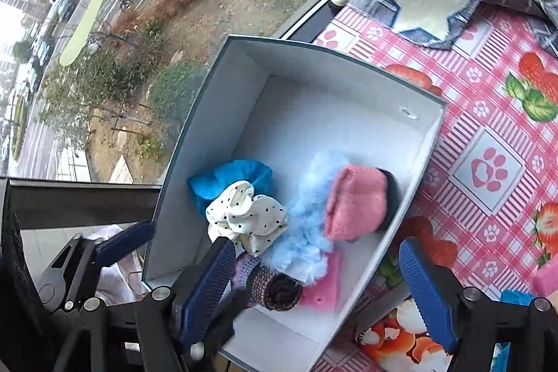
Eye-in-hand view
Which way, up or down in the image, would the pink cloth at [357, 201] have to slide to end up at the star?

up

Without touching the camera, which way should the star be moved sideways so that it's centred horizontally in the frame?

left

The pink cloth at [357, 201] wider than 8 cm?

no

